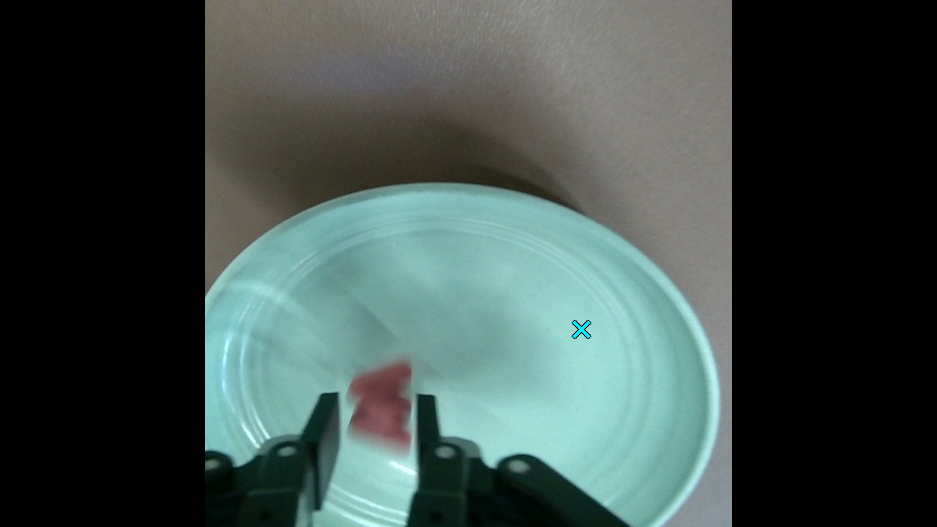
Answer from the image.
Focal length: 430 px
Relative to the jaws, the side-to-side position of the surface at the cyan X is 0.077 m to the right.
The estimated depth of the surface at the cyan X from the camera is 0.162 m.
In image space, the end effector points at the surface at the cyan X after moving up.
